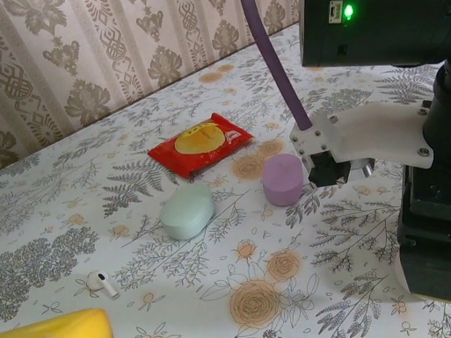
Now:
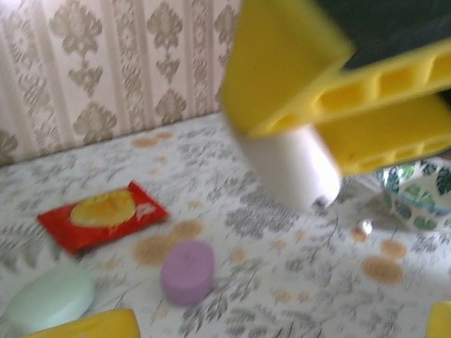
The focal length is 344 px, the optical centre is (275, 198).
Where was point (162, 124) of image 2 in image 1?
[220, 57]
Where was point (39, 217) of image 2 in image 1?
[149, 153]
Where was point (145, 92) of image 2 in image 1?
[201, 28]
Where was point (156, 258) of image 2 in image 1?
[251, 173]
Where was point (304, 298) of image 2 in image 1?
[383, 190]
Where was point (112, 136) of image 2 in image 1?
[181, 76]
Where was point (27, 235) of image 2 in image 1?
[146, 168]
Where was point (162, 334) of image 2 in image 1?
[273, 227]
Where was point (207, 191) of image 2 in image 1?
[279, 113]
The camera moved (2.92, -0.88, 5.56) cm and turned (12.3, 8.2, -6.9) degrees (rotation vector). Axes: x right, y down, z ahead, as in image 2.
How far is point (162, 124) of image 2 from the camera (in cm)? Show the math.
Same point in image 1: (220, 57)
Lens distortion: small
With the camera's turn undone = (220, 57) rotated by (-12.3, -8.2, 6.9) degrees = (186, 126)
Shift in x = 186 - 162 = 24 px
Pixels from centre = 186 - 275 = -89 px
Depth = (focal length * move right - pixels from centre * move ahead) / shift = (344 * 2.92 - (-89) * 5.56) / 24 = (1004.48 - (-494.84)) / 24 = 1499.32 / 24 = 62.5 cm
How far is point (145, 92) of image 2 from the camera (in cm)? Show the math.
Same point in image 1: (201, 28)
Lens distortion: small
With the camera's turn undone = (201, 28) rotated by (-12.3, -8.2, 6.9) degrees = (172, 98)
Shift in x = 172 - 145 = 27 px
Pixels from centre = 172 - 275 = -103 px
Depth = (focal length * move right - pixels from centre * move ahead) / shift = (344 * 2.92 - (-103) * 5.56) / 27 = (1004.48 - (-572.68)) / 27 = 1577.16 / 27 = 58.4 cm
